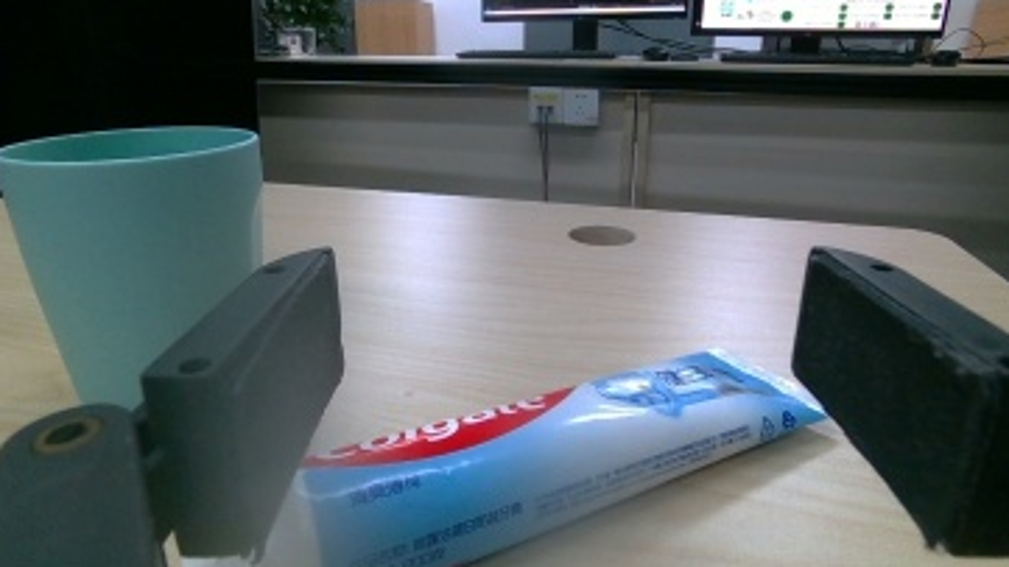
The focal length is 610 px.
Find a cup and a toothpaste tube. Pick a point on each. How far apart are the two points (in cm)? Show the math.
Cup: pixel (132, 199), depth ≈ 19.4 cm
Toothpaste tube: pixel (423, 498), depth ≈ 14.9 cm
Difference in the image plane ≈ 12.6 cm
Depth difference = 19.4 - 14.9 = 4.5 cm
Distance = √(difference in the image plane² + depth difference²) = √(12.6² + 4.5²) = 13.4 cm
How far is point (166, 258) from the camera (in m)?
0.205
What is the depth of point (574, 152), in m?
1.503
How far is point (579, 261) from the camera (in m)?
0.399
